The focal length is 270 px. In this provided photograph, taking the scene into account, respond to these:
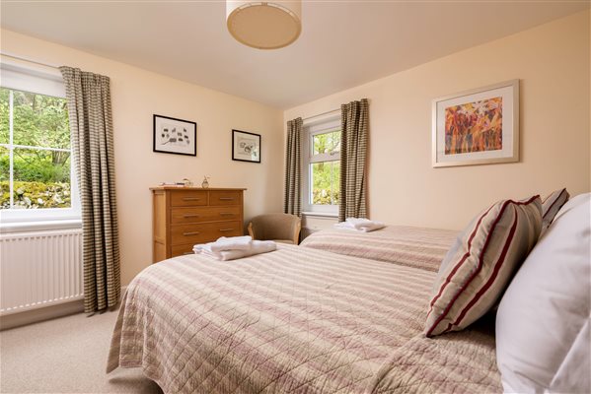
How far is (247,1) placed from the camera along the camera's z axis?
134 centimetres

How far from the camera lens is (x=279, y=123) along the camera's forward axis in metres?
4.46

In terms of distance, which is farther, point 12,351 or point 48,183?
point 48,183

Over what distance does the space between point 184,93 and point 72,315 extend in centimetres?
267

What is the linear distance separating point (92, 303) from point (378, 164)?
3.39 m

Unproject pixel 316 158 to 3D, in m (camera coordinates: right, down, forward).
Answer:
(0.33, -0.62, 4.25)

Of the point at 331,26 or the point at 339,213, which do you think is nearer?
the point at 331,26

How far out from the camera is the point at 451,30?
2303mm

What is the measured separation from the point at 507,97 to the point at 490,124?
0.26 m

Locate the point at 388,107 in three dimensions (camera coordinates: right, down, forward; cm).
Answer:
(112, -108, 322)

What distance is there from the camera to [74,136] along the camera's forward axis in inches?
97.7

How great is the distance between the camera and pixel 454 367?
0.62 metres

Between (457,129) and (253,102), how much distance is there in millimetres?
2784

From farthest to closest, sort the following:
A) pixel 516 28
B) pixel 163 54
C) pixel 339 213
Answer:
pixel 339 213 → pixel 163 54 → pixel 516 28

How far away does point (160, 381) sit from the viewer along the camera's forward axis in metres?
1.21

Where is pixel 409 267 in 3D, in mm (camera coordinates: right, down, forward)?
(715, 440, 1662)

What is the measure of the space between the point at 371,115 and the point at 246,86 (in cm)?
167

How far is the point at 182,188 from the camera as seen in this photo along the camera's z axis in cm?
282

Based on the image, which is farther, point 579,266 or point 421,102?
point 421,102

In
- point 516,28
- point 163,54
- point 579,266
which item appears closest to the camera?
point 579,266

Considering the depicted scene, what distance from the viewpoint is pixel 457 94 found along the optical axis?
268 centimetres

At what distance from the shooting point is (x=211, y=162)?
11.8 feet

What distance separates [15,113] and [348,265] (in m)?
3.25
